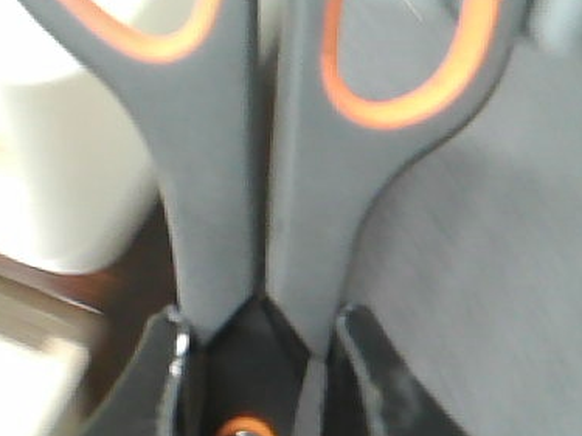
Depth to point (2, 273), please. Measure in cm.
~24.6 centimeters
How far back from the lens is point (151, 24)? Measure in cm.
~22.1 centimeters
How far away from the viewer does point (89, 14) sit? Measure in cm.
~10.0 centimeters
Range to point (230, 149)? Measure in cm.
~10.8 centimeters
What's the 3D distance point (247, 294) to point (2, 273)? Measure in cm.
~15.7 centimeters
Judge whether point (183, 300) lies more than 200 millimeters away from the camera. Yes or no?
no
